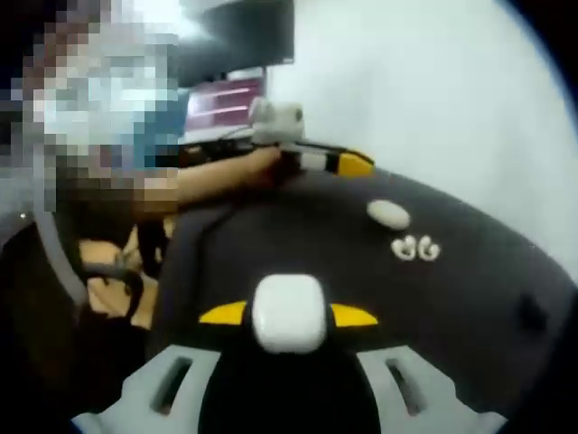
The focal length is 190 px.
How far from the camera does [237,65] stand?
0.534 m

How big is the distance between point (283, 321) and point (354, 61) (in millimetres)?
1035

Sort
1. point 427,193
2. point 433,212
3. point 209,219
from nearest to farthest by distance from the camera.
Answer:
point 209,219, point 433,212, point 427,193

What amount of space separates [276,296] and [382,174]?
2.033 feet

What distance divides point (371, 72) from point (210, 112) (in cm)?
71.7

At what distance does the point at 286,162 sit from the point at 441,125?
539 millimetres

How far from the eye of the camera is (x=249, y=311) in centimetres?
10.2

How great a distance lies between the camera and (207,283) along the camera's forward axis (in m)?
0.141

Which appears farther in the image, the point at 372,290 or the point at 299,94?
the point at 299,94

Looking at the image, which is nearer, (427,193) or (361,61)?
(427,193)

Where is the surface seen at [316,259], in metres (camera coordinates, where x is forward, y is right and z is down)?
(0.178, 0.025, 0.039)

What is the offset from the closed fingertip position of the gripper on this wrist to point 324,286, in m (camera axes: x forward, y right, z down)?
(0.017, 0.017, -0.001)

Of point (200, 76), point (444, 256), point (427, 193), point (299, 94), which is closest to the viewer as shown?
point (444, 256)

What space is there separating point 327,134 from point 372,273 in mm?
1061

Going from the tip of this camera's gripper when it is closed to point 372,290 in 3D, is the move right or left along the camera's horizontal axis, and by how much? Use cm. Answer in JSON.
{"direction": "right", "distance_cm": 5.6}

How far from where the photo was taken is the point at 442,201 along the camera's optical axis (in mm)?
367

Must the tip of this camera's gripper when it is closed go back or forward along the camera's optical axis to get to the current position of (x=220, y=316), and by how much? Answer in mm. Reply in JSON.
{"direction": "back", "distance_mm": 42}

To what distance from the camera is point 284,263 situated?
0.559 feet

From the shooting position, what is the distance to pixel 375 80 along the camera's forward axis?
1.955ft

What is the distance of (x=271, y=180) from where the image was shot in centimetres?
31.3

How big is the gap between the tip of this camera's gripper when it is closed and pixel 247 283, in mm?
49

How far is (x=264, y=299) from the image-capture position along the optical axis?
0.341 feet

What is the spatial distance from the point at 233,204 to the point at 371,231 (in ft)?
0.691

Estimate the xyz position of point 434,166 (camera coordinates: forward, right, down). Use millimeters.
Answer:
(481, 478, -169)

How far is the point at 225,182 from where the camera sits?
0.292m

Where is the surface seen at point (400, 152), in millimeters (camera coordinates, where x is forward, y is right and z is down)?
(611, 422, -250)

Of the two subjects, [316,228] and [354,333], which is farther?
[316,228]
